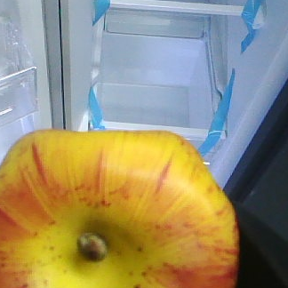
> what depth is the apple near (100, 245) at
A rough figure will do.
92 mm
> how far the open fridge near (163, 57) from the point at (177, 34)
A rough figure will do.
76 mm
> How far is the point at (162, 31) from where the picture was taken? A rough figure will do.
1148 mm
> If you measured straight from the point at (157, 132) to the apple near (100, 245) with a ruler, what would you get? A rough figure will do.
29 mm
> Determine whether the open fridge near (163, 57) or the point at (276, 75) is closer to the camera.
the point at (276, 75)
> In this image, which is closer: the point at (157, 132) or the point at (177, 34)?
the point at (157, 132)
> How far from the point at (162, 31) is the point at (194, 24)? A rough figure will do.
90 mm
